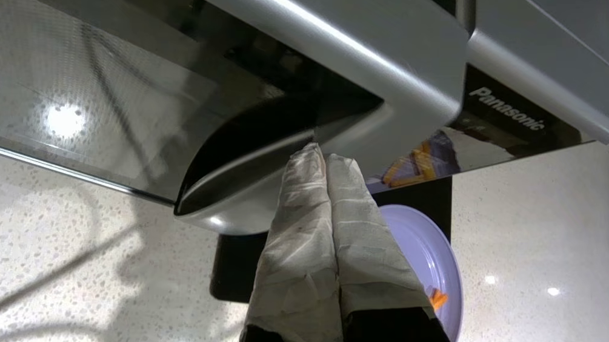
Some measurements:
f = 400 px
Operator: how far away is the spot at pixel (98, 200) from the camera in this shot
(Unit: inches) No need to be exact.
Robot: It's about 12 inches away.
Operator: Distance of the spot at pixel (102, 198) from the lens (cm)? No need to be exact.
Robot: It's roughly 31 centimeters from the lens.
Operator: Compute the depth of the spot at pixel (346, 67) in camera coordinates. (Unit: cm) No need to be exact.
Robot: 10 centimeters or so.
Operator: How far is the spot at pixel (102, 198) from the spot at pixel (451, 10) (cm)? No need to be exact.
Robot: Just about 29 centimeters.
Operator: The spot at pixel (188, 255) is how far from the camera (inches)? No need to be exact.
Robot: The spot at pixel (188, 255) sits about 13 inches away.
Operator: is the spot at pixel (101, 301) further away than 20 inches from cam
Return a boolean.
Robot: false
